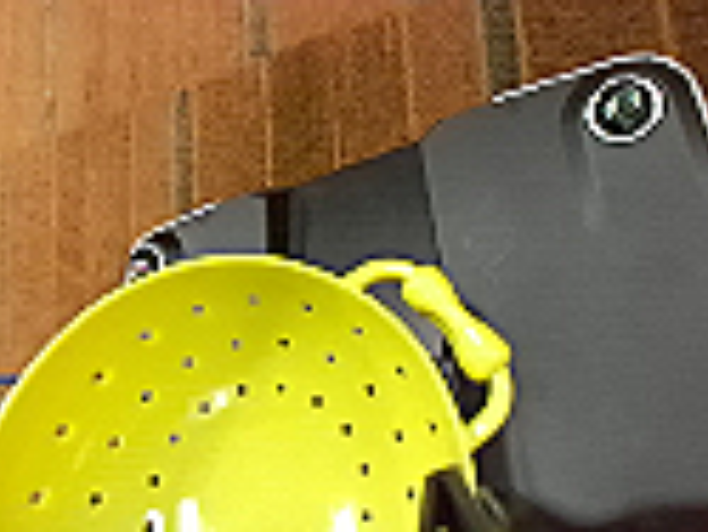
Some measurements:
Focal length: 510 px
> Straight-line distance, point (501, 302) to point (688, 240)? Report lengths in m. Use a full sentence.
The vector from point (501, 302) to point (688, 240) has a length of 0.148 m.
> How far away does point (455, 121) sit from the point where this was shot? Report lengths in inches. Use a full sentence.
Point (455, 121) appears at a camera distance of 17.9 in.
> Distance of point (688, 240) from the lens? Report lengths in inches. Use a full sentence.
From the lens, point (688, 240) is about 14.8 in away.
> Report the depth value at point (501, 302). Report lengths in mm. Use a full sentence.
From where the picture was taken, point (501, 302) is about 424 mm away.
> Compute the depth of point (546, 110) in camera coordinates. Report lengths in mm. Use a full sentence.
The camera sees point (546, 110) at a depth of 428 mm.
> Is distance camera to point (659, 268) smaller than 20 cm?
no
